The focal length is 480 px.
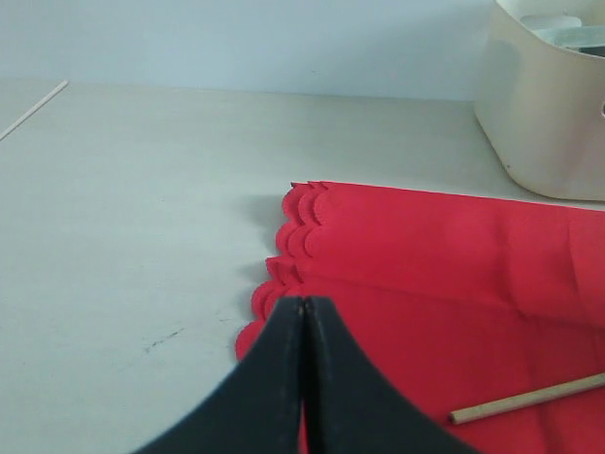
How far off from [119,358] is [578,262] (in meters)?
0.346

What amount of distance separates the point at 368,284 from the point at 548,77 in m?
0.241

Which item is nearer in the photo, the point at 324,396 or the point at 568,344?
the point at 324,396

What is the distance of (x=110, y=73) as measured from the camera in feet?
2.270

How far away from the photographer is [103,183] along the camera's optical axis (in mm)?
490

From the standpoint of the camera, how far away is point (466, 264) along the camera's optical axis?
0.377m

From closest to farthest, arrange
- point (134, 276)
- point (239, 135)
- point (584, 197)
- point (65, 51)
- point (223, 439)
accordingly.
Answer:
point (223, 439) < point (134, 276) < point (584, 197) < point (239, 135) < point (65, 51)

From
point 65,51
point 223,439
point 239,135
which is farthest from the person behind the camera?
point 65,51

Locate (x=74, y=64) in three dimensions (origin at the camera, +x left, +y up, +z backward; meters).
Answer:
(0.331, 0.236, -0.690)

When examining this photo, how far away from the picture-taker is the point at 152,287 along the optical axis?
37.3 centimetres

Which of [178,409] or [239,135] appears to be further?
[239,135]

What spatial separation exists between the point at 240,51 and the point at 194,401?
0.490 meters

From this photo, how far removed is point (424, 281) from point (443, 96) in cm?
37.4

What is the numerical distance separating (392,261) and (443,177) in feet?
0.520

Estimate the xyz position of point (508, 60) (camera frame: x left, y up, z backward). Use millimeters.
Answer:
(-206, 166, -475)

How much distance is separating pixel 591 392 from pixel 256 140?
0.404 meters

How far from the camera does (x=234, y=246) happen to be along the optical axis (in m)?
0.411

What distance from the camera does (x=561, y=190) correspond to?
45.8 centimetres

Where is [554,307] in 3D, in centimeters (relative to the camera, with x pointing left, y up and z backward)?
(-17.9, -5.7, -34.5)

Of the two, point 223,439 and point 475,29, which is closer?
point 223,439

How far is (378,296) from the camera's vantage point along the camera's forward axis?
354mm

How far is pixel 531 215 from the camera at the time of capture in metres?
0.415

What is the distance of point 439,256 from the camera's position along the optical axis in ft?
1.255
